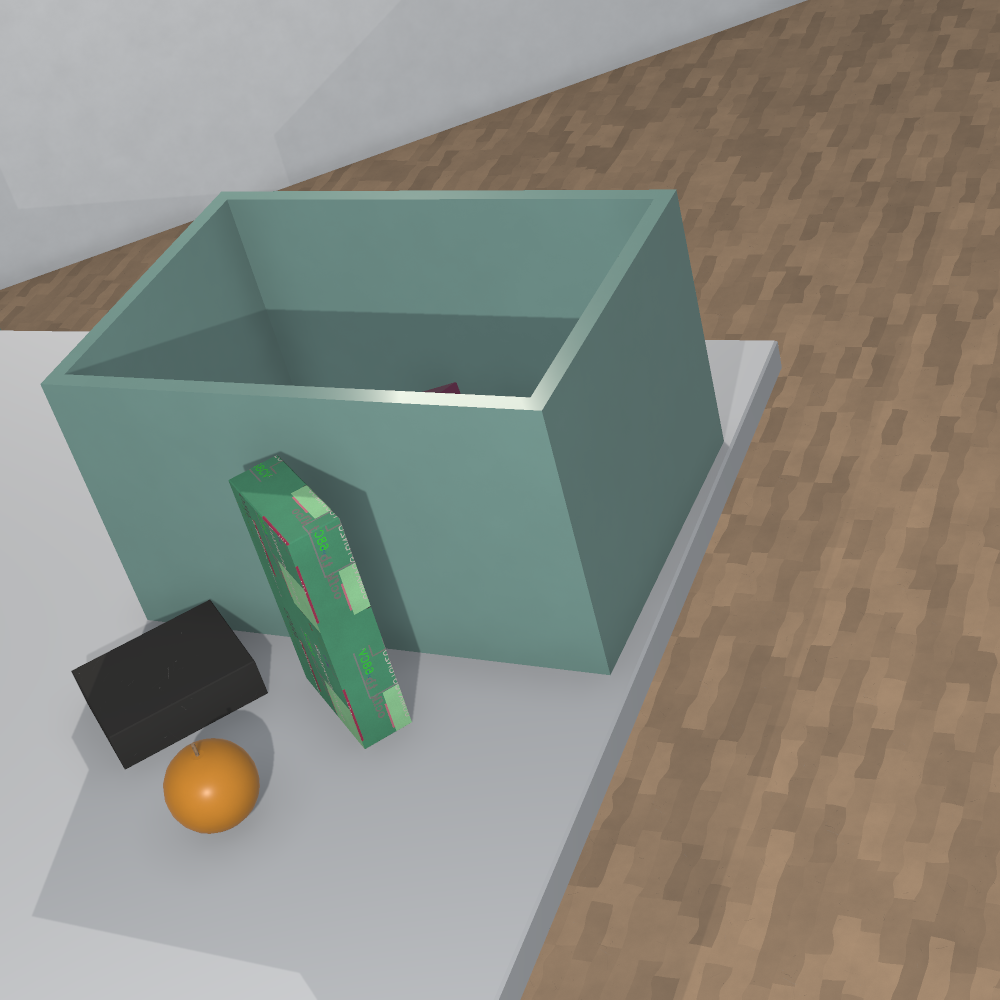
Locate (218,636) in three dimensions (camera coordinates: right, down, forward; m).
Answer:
(-0.200, 0.097, 1.305)

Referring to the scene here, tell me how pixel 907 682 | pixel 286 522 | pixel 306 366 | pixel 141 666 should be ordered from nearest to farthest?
pixel 286 522 < pixel 141 666 < pixel 306 366 < pixel 907 682

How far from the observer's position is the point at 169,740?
127.0 cm

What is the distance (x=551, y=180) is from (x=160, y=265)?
2.16 m

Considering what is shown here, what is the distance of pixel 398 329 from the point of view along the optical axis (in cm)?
144.5

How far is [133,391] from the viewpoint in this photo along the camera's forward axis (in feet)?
4.04

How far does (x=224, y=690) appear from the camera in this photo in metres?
1.27

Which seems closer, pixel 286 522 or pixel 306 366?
pixel 286 522

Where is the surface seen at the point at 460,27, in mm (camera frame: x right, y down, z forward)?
(-78, -933, 3622)

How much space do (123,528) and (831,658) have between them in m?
1.18

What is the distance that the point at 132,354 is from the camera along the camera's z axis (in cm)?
133.4

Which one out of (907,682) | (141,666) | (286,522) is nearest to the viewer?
(286,522)

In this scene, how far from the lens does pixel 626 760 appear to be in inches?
87.33

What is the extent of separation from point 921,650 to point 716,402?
972mm

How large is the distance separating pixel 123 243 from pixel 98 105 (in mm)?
289

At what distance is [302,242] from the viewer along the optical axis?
4.677 feet

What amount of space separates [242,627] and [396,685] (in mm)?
187

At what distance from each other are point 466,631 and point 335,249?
34.2 centimetres

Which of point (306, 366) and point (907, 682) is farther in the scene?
point (907, 682)

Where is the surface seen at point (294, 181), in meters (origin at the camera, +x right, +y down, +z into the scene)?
(-0.413, -0.640, 3.683)

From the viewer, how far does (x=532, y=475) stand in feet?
3.73

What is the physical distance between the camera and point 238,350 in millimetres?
1456

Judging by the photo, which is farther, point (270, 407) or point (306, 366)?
point (306, 366)
